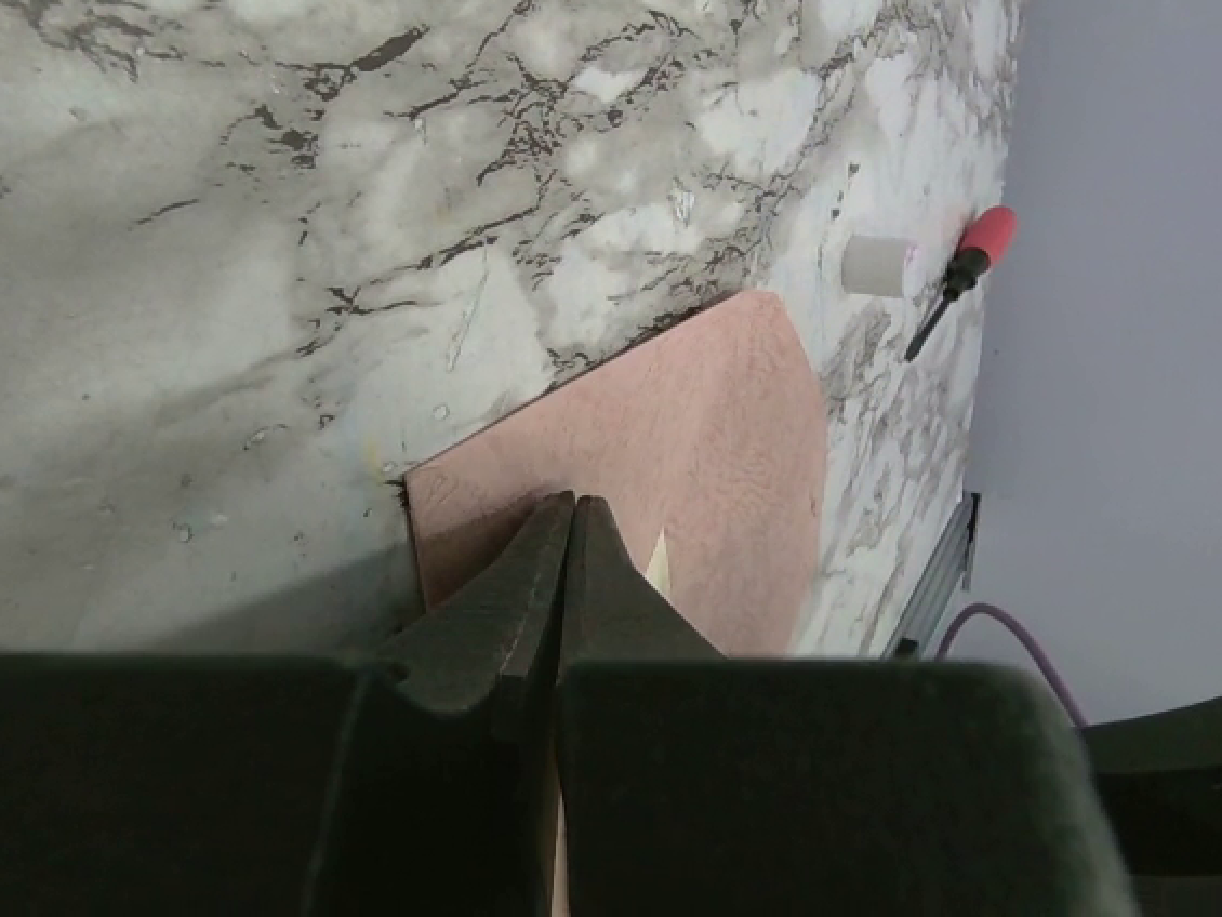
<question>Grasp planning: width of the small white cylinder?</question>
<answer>~19mm</answer>
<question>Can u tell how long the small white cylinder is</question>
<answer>~26mm</answer>
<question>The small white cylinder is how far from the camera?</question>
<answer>~282mm</answer>
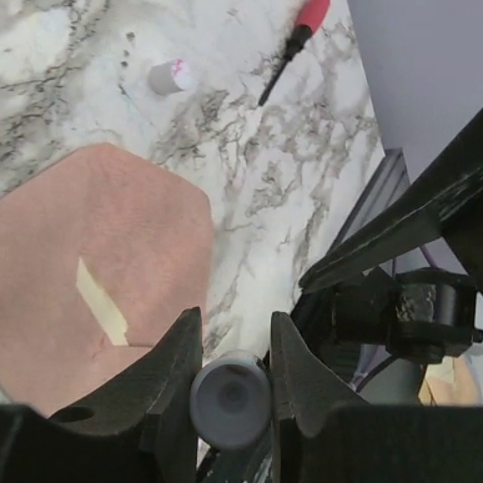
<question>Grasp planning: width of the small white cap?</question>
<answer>~20mm</answer>
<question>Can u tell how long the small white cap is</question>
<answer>~30mm</answer>
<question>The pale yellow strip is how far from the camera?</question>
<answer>~286mm</answer>
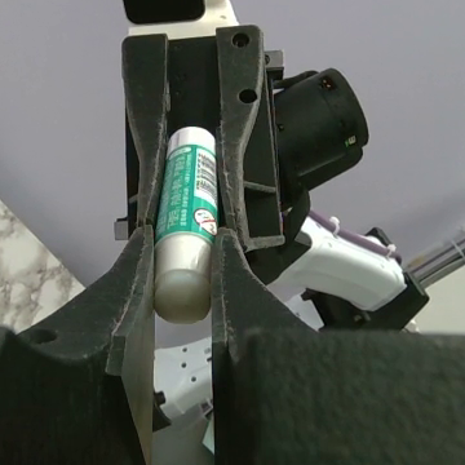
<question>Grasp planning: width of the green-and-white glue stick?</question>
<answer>~19mm</answer>
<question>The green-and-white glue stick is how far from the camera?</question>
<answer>~147mm</answer>
